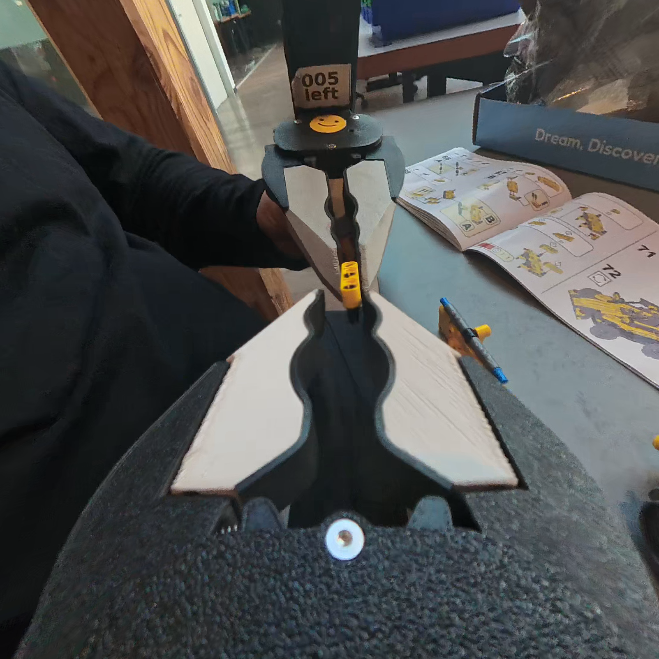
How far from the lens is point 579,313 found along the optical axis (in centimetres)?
22.1

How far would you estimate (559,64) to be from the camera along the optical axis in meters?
0.334

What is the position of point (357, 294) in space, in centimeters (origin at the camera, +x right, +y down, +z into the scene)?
(1.2, -1.4, 13.1)

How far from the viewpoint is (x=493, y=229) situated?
0.298 m

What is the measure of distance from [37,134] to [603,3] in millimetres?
497

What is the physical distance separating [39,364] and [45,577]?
97 millimetres

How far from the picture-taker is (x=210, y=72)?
419.7 cm

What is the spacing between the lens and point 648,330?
203 millimetres

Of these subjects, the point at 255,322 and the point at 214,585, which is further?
the point at 255,322

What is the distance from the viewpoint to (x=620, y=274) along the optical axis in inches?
9.18

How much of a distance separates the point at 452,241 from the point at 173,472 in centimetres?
30.1

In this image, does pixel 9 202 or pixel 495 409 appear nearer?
pixel 495 409

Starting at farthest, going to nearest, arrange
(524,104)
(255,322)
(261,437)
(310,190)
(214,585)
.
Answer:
(524,104), (255,322), (310,190), (261,437), (214,585)

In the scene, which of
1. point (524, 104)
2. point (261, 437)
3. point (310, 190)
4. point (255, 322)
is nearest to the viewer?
point (261, 437)

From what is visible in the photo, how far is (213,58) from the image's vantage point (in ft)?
14.339

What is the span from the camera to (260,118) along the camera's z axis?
3.502 metres

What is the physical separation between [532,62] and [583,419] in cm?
38.3

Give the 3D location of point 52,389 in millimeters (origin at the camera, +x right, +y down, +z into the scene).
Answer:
(-135, 30, 171)

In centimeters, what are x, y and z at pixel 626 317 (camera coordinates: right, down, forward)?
(20.2, -0.8, 21.3)

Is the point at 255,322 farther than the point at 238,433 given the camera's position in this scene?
Yes

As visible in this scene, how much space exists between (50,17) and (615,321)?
0.947 metres

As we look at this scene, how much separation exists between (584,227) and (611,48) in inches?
8.36

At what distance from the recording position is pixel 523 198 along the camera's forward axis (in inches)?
12.02
